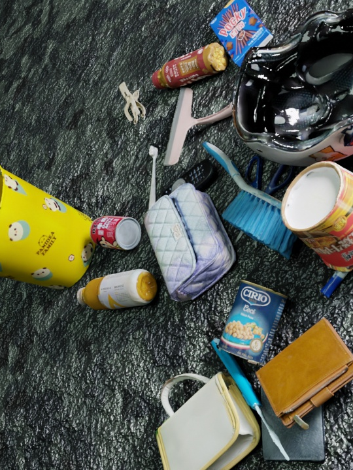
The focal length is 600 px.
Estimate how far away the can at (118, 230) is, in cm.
122.3
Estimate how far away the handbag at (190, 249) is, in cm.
106.8
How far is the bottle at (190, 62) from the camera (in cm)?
124.1
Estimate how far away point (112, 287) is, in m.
1.13
